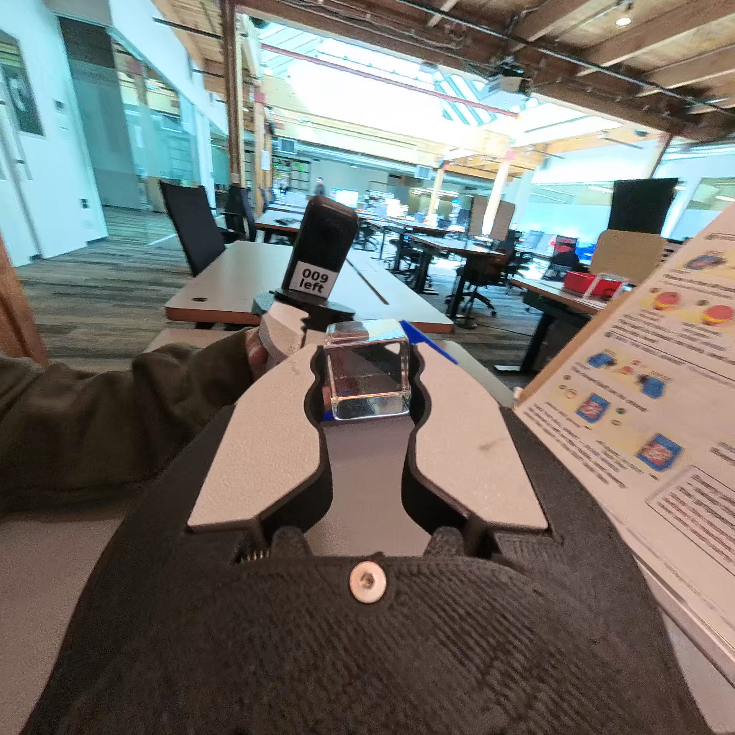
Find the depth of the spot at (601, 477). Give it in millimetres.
283 millimetres
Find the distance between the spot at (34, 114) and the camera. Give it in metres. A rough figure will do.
3.29 metres
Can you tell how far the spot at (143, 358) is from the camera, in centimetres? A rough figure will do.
31 centimetres
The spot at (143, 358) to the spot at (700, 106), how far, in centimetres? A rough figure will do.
839 centimetres
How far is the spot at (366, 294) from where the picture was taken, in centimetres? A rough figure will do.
107 centimetres
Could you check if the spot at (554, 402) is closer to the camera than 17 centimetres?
no
